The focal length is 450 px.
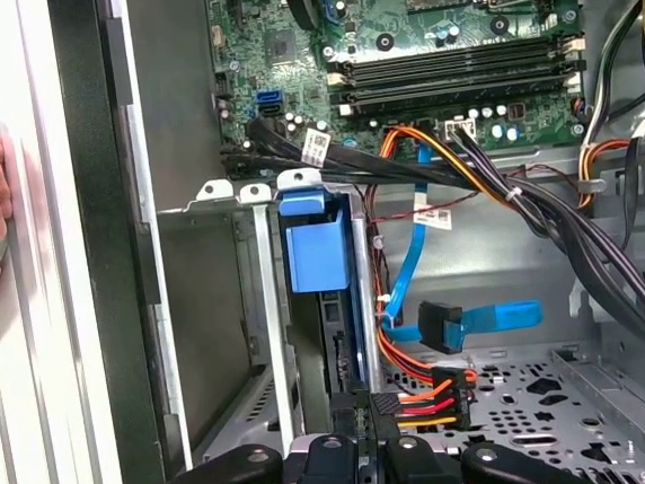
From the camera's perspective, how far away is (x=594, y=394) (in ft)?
0.785

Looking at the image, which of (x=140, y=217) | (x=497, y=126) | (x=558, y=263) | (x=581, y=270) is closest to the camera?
(x=140, y=217)

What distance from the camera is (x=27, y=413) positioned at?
38.2 cm

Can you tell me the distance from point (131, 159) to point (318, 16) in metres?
0.173

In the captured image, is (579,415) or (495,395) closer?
(579,415)

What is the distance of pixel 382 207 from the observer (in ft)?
1.035

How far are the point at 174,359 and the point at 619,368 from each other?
10.60 inches

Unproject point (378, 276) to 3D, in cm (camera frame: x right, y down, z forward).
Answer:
(3.2, 2.0, 25.6)

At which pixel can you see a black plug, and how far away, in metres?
[383,399], 0.148 metres

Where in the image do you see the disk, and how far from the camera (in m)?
(315, 249), 0.174 m

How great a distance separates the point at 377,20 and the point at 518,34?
0.092 metres

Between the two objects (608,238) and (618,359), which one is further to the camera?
(618,359)

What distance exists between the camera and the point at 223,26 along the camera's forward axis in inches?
12.20

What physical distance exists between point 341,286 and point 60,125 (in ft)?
0.984

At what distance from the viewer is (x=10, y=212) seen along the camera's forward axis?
1.187 feet

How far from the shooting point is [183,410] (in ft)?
0.582

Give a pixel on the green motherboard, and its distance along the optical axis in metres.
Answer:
[426, 34], 0.293 metres

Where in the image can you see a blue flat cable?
[488, 317]

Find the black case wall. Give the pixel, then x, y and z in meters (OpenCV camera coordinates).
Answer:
(89, 249), at (-0.087, 0.003, 0.169)

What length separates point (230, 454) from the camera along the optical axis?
0.107m

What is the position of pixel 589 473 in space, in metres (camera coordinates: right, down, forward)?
(0.113, 0.098, 0.185)

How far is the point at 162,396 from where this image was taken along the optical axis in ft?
0.576
